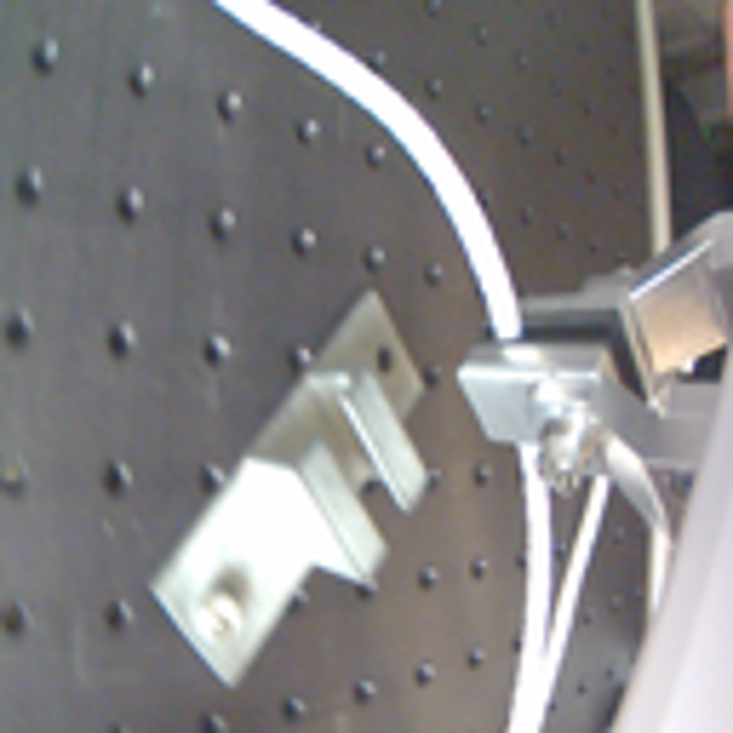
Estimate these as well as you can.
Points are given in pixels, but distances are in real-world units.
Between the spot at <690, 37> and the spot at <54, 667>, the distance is 1856 mm.
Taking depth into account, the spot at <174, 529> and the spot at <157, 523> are 5 mm apart.
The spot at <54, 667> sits 124 mm from the camera.
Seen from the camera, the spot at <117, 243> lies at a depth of 137 mm.
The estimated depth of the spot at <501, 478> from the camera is 215 mm.
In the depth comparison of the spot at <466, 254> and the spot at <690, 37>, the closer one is the spot at <466, 254>.
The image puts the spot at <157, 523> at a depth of 141 mm.
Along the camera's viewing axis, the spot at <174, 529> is 144 mm out.
